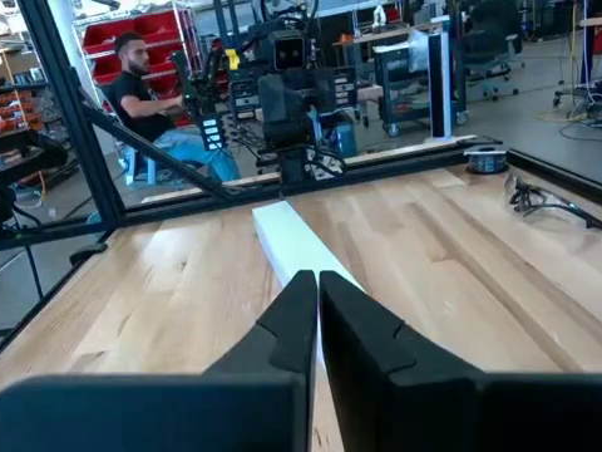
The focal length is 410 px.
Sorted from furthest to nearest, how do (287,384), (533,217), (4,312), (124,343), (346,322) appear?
(4,312), (533,217), (124,343), (346,322), (287,384)

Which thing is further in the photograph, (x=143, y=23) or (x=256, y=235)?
(x=143, y=23)

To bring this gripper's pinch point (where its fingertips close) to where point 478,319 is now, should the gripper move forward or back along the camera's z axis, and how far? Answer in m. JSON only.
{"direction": "forward", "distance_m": 0.253}

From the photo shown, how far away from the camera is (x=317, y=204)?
2.284 feet

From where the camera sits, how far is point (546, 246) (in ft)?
1.479

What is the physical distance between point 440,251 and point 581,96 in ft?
13.075

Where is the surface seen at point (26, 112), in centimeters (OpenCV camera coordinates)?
(-221.9, -92.0, 317.0)

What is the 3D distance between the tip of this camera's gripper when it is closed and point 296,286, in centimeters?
1.7

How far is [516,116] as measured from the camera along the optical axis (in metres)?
3.838

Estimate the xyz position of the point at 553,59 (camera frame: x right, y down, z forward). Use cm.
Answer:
(252.6, -166.5, 420.8)

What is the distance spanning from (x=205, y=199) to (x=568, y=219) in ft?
1.905

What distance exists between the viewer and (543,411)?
1.44 inches

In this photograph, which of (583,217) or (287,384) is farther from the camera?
(583,217)

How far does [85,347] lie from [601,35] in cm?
438.5

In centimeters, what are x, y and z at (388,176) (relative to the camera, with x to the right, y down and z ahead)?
(15.9, -9.1, 76.1)

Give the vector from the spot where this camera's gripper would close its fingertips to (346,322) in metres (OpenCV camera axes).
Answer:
(0.004, 0.000, -0.030)

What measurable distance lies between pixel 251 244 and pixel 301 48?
0.932ft

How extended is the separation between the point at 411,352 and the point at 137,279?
1.806ft

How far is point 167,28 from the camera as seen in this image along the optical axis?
3096 mm

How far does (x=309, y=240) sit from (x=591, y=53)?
13.005 ft

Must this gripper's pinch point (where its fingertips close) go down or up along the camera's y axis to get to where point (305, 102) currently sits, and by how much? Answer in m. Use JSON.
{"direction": "up", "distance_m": 0.194}

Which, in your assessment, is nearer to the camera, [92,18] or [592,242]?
[592,242]

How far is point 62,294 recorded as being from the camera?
0.553 metres

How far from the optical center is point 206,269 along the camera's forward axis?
0.547 meters

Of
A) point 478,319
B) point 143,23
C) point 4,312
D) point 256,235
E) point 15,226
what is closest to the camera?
point 478,319

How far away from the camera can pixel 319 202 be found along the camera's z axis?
70.3 cm

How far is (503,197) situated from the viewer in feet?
1.926
